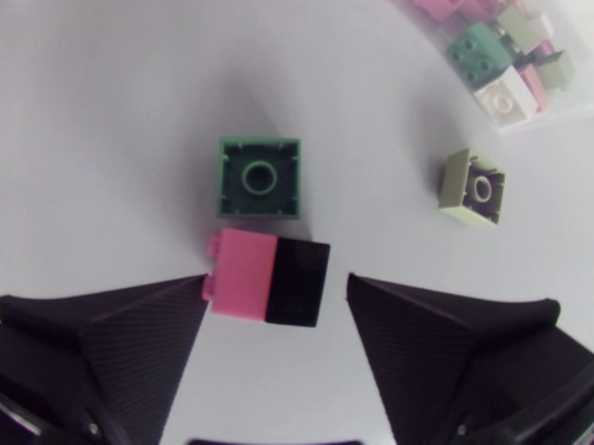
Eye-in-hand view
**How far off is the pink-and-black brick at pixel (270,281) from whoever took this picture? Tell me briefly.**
Estimated at 98 millimeters.

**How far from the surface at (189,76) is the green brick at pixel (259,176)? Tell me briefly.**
Around 70 millimeters.

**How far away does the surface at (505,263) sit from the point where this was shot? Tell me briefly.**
I'd estimate 147 millimeters.

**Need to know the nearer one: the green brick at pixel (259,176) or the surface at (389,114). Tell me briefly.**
The green brick at pixel (259,176) is closer to the camera.

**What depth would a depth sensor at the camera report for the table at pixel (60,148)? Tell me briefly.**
Roughly 112 millimeters.

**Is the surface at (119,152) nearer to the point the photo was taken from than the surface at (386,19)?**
yes

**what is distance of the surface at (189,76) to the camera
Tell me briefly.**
Approximately 123 millimeters.

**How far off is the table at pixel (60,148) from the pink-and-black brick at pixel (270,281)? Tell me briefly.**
Approximately 137 millimeters.

